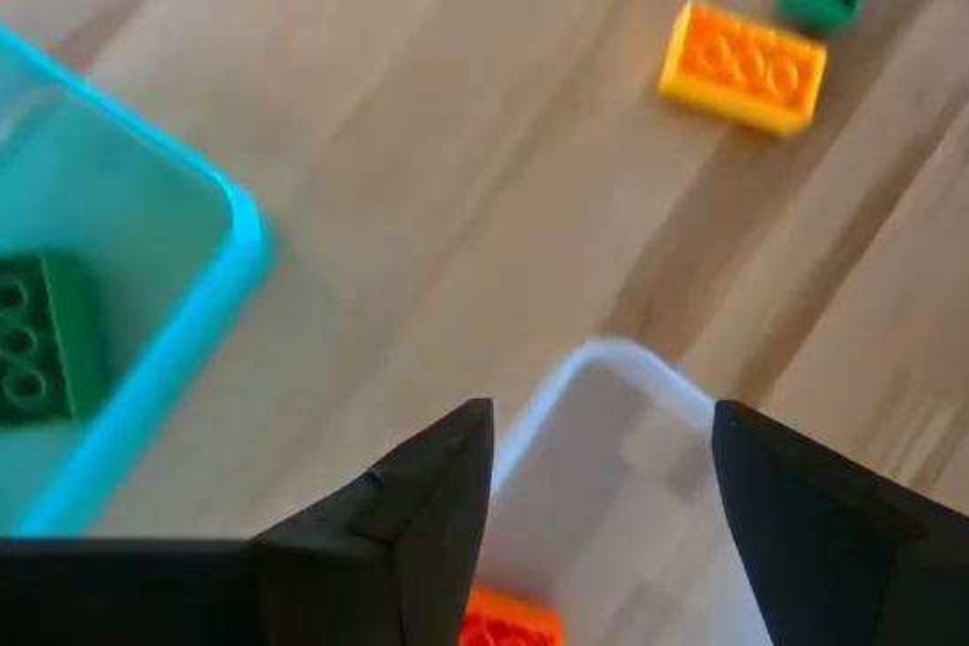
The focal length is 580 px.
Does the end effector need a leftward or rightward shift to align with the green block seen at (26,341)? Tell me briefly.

Easy: left.

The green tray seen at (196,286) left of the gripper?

yes

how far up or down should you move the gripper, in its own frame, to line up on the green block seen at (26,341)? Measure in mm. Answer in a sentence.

It's 21 mm down.

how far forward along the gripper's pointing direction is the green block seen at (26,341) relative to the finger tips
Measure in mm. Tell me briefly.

99 mm.

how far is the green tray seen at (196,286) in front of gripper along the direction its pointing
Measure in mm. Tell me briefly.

Estimated 131 mm.

